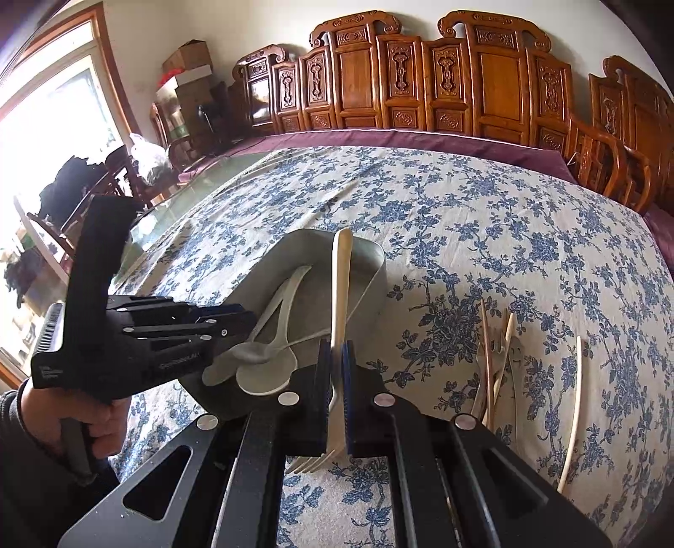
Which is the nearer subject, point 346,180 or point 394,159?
point 346,180

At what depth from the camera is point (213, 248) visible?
408mm

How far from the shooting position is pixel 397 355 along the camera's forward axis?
0.727ft

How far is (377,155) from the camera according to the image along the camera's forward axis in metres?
0.542

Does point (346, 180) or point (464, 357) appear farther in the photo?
point (346, 180)

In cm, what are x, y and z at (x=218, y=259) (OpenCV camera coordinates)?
(-18.6, -4.1, 38.1)

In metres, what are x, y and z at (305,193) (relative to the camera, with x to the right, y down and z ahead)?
(-0.056, -0.173, 0.468)

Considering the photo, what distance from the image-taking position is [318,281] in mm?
298

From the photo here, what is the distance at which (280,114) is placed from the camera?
52.95 inches

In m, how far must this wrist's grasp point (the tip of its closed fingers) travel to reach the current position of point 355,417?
0.056

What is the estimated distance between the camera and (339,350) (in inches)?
4.77

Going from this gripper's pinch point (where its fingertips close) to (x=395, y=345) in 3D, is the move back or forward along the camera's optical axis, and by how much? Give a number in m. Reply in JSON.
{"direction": "forward", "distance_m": 0.099}

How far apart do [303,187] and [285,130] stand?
1213mm

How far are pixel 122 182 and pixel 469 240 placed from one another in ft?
5.906

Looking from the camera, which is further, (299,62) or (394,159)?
(299,62)

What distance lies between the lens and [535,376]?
17.0 cm

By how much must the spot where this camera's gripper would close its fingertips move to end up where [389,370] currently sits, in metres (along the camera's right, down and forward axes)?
(0.046, 0.038, 0.084)

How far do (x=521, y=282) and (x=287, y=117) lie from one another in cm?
158.0

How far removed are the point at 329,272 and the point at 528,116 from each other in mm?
1132

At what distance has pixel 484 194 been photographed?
14.38 inches

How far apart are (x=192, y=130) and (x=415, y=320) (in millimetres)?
1932

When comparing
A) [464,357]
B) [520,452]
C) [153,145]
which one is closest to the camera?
[520,452]

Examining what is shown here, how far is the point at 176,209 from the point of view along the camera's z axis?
615 millimetres

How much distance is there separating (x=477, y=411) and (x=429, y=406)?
0.137 feet

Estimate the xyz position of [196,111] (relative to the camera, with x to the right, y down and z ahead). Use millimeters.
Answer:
(-1001, -1240, 1358)

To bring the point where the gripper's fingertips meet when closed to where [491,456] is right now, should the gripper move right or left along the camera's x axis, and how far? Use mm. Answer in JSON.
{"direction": "right", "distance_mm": 42}

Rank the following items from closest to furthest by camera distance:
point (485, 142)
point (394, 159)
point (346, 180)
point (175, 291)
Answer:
point (175, 291) < point (346, 180) < point (394, 159) < point (485, 142)
